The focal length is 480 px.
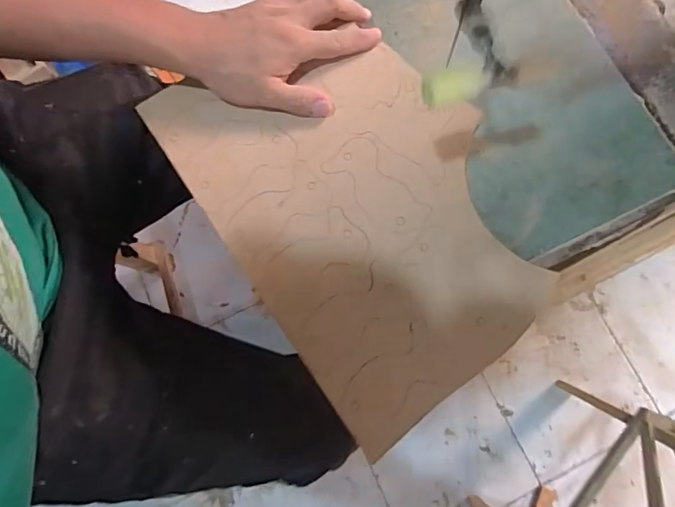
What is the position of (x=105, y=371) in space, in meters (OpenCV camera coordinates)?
(-0.219, 0.110, 0.472)

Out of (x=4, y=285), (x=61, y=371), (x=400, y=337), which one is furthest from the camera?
(x=61, y=371)

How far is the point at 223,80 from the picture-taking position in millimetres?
403

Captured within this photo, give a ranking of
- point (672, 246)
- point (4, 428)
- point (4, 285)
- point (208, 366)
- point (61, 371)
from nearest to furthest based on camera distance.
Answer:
point (4, 428)
point (4, 285)
point (61, 371)
point (208, 366)
point (672, 246)

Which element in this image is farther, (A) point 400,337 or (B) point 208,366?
(B) point 208,366

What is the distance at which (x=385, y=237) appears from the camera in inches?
15.82

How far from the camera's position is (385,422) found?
1.233 feet

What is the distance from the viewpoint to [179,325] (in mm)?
550

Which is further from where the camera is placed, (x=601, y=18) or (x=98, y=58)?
(x=601, y=18)

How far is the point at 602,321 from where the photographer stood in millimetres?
1052

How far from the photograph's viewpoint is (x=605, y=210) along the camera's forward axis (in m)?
0.416

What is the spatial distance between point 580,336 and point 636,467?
279 millimetres

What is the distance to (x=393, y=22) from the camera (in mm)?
461

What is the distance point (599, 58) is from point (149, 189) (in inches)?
20.17

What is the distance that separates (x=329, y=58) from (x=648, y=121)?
0.304 meters

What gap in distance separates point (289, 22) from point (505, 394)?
35.36 inches

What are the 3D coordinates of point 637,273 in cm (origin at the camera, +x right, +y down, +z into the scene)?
(67.5, 4.4, 106.1)

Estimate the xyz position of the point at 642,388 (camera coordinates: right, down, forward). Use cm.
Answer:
(65.0, 28.6, 102.3)

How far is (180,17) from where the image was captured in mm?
388

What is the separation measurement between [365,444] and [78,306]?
315 millimetres

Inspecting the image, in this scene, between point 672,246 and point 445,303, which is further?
point 672,246

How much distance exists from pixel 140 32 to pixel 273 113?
0.123m

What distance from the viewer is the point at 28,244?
1.478 ft
